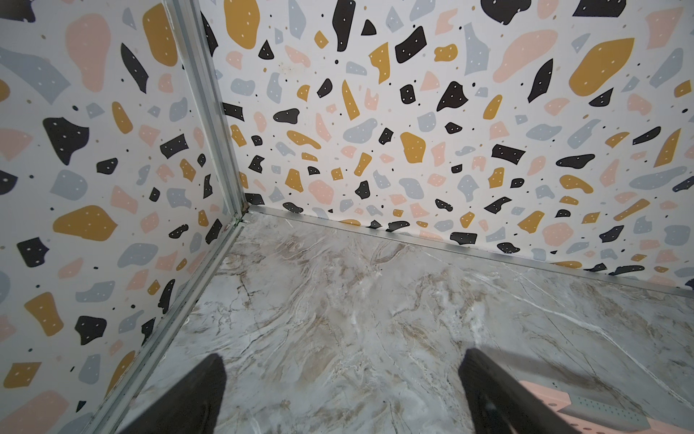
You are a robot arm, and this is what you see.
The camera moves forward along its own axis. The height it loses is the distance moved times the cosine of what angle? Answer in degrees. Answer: 48
